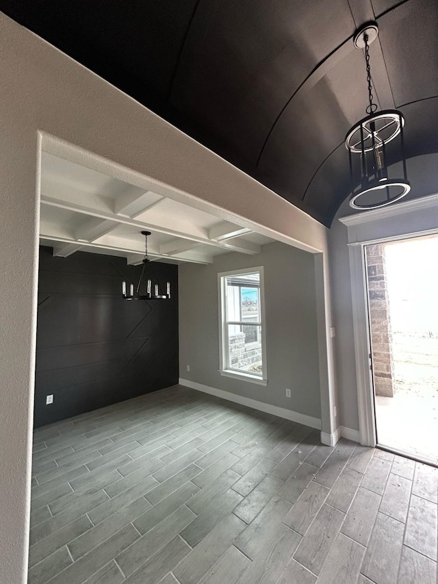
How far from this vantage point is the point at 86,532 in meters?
1.75

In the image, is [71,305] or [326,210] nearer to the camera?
[326,210]

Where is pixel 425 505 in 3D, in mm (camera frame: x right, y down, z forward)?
(1618, 1674, 1890)

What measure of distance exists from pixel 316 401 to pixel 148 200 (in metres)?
3.14

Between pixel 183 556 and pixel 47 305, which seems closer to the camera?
pixel 183 556

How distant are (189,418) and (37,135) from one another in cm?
361

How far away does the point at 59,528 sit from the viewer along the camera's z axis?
5.82ft

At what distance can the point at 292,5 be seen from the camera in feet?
3.63

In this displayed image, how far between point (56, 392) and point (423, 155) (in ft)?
18.0

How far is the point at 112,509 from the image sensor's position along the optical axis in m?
1.95

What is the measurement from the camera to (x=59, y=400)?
3.67 metres

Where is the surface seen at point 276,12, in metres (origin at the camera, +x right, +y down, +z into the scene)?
(0.27, -1.30, 1.12)

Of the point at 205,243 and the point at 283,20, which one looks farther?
the point at 205,243

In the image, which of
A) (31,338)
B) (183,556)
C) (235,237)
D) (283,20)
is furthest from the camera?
(235,237)

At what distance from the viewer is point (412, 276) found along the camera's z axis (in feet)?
13.5

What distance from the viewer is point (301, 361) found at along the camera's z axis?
133 inches

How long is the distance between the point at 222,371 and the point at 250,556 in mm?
2825

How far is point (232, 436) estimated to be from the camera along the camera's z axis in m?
3.00

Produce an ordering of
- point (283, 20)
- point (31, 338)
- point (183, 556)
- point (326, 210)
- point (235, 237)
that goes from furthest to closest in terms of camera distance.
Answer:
point (235, 237)
point (326, 210)
point (183, 556)
point (283, 20)
point (31, 338)

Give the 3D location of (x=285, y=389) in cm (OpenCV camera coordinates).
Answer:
(97, 141, 351)

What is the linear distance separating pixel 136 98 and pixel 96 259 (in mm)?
3573

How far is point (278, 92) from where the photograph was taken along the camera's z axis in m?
1.48

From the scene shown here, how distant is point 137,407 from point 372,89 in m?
4.72
